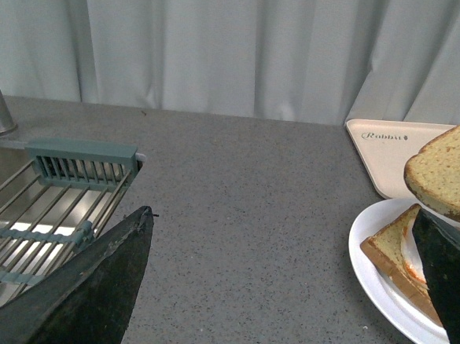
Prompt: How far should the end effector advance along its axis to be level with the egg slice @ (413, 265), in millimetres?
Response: Roughly 157 millimetres.

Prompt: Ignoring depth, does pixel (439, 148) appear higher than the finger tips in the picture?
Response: Yes.

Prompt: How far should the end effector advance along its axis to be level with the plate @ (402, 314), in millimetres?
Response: Roughly 115 millimetres.

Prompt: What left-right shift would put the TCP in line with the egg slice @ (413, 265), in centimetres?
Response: My estimate is 16.6 centimetres to the right.

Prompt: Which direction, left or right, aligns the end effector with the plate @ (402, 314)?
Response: I'd say right.

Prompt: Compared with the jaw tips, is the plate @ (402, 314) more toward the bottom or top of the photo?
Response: The plate @ (402, 314) is closer to the bottom edge than the jaw tips.

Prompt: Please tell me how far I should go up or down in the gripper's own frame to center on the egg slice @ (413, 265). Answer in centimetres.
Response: It's 20.2 centimetres down.

